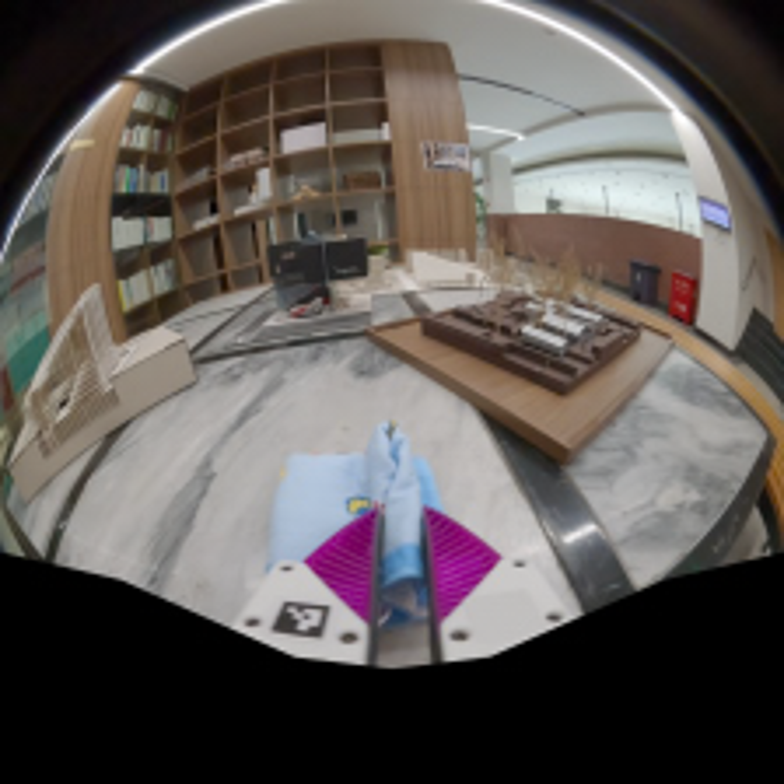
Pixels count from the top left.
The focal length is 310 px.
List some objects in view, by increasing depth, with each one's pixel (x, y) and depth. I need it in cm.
- wooden board: [558, 425], 29.1 cm
- brown architectural model: [558, 351], 38.2 cm
- black monitor: [344, 260], 66.1 cm
- black monitor: [299, 271], 78.8 cm

